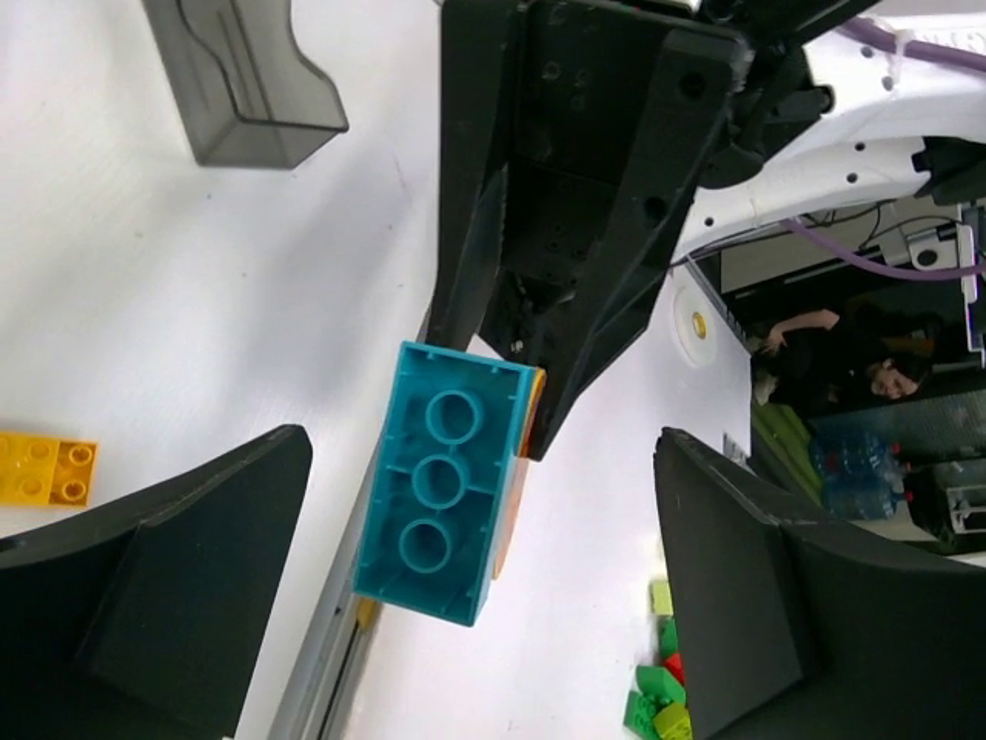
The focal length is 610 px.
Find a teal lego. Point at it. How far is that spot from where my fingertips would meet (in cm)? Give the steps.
Where the fingertips would meet: at (468, 443), depth: about 14.9 cm
Teal lego: at (456, 417), depth: about 14.8 cm
Forward = object depth - fingertip depth = 14.8 - 14.9 = -0.1 cm
Right of the fingertips: about -0.3 cm
Down from the fingertips: about -0.7 cm
Total distance = sqrt(forward^2 + right^2 + down^2) = sqrt((-0.1)^2 + (-0.3)^2 + (-0.7)^2) = 0.8 cm
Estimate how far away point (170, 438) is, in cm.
33.0
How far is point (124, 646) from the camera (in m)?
0.081
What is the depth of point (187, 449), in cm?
33.4
